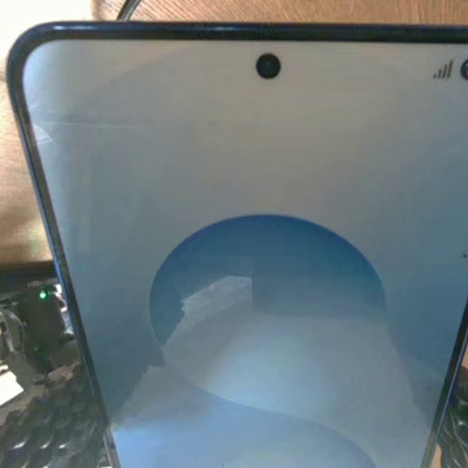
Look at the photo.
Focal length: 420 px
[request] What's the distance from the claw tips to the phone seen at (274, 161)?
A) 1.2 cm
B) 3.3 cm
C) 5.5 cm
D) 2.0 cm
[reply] C
